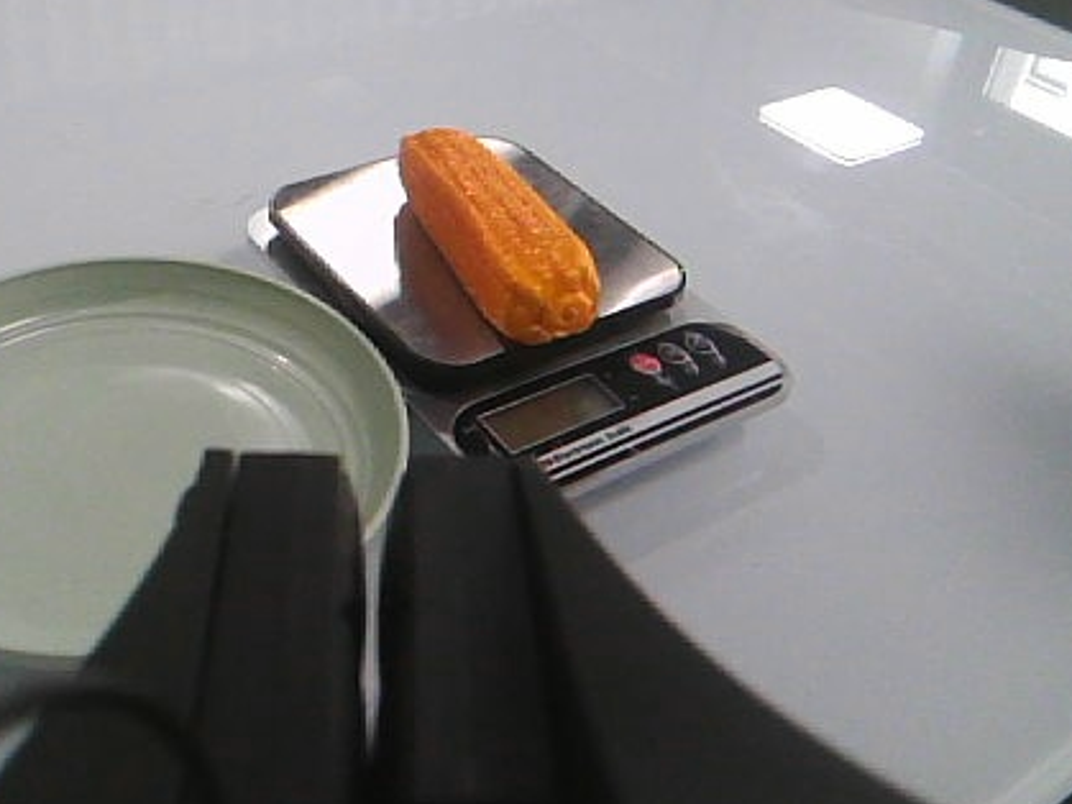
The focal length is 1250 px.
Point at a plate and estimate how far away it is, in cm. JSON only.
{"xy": [6, 459], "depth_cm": 44.6}
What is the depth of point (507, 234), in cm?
46.7
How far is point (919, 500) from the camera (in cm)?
47.4
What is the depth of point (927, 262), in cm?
61.2
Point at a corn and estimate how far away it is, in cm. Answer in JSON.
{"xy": [523, 267], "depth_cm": 45.3}
